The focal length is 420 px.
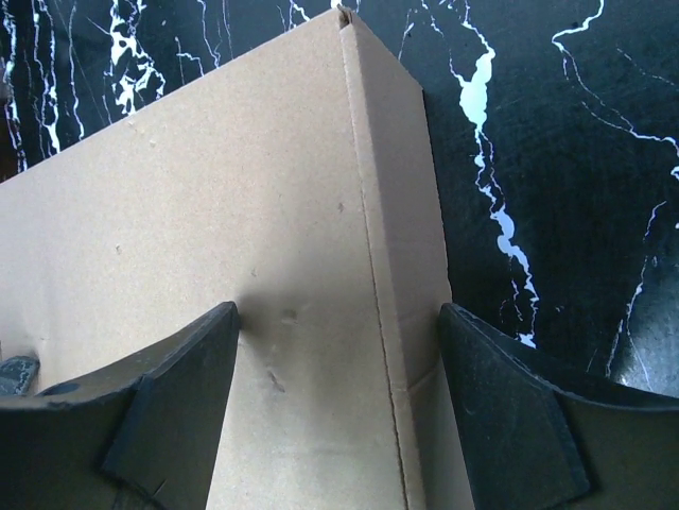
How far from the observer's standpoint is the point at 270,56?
0.14 metres

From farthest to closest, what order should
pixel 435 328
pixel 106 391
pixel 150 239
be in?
pixel 150 239 > pixel 435 328 > pixel 106 391

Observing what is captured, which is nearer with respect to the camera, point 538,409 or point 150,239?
point 538,409

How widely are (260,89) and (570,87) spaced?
0.11 m

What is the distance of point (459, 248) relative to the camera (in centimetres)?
16.7

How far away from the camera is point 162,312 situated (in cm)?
16.8

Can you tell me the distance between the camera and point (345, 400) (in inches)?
5.06

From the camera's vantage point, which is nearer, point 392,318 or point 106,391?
point 106,391

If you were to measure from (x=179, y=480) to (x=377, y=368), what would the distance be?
0.192 feet

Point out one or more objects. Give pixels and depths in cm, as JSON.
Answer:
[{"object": "box", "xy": [213, 191], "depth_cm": 15.1}]

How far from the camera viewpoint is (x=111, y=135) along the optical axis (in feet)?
0.58

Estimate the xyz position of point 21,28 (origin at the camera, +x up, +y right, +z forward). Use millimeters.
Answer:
(194, -270, 345)

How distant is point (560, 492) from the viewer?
7.0 cm

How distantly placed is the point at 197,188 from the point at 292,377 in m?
0.08

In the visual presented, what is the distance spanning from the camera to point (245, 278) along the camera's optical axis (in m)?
0.15

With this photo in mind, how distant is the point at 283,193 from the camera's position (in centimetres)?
13.6

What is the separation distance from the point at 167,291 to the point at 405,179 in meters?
0.10

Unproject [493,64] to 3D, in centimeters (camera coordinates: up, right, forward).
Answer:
(7.5, 5.8, 15.9)
